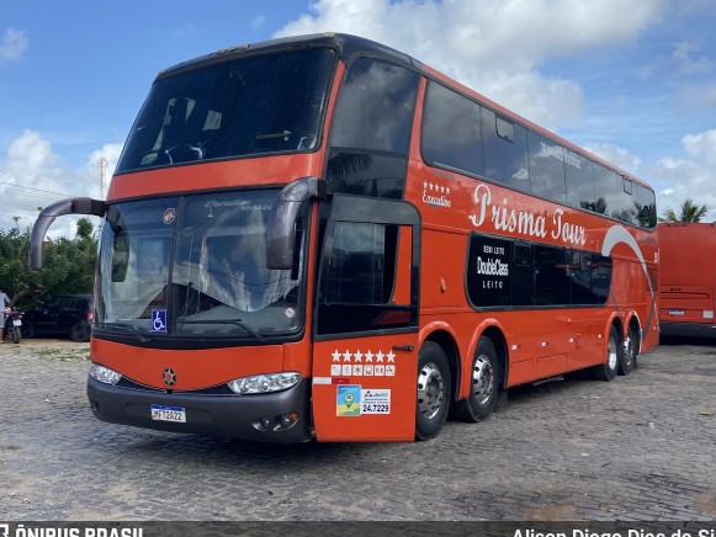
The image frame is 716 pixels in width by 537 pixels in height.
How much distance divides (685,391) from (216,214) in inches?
376

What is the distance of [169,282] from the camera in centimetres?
710

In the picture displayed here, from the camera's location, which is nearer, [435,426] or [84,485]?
[84,485]

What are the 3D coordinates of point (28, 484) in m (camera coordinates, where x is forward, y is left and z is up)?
(6.78, 2.97, -1.95)

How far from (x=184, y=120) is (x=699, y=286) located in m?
18.1

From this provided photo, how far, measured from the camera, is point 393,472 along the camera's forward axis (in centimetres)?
731

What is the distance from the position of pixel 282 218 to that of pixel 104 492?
9.50ft

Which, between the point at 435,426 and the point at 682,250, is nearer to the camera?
the point at 435,426

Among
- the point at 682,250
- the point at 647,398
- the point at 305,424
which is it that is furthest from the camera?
the point at 682,250

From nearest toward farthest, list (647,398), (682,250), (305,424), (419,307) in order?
(305,424), (419,307), (647,398), (682,250)

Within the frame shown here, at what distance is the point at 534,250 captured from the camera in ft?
36.5

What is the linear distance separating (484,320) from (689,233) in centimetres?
1495

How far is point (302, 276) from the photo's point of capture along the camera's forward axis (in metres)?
6.72

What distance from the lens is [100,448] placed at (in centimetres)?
822

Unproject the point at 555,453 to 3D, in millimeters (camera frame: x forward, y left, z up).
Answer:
(8097, -2117, -1992)

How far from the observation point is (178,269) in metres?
7.06

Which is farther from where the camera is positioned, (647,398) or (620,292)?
(620,292)

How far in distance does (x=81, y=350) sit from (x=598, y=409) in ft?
48.3

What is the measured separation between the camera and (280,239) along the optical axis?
5864 millimetres

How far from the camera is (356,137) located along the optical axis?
24.1ft

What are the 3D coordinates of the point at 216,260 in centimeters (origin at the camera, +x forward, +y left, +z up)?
(690, 130, 7)

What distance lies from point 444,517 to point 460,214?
4138 millimetres

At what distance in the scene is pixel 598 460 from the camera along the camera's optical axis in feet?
25.7
